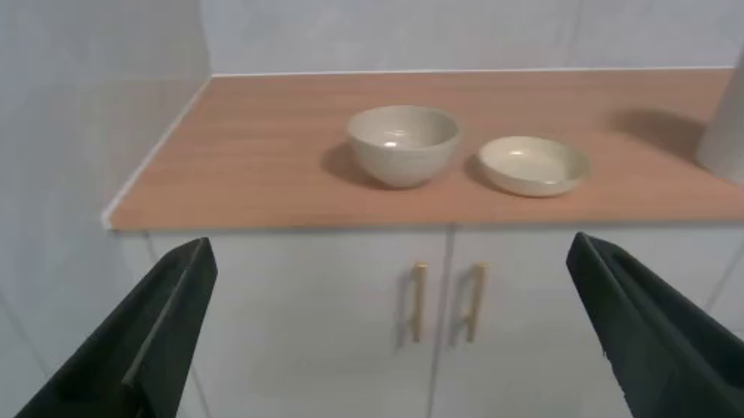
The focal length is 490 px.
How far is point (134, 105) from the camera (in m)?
0.620
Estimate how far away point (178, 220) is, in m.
0.553
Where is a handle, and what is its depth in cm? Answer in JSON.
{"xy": [480, 267], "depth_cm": 62.5}
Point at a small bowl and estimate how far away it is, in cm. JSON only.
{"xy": [405, 135], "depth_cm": 65.0}
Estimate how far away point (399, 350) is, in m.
0.730
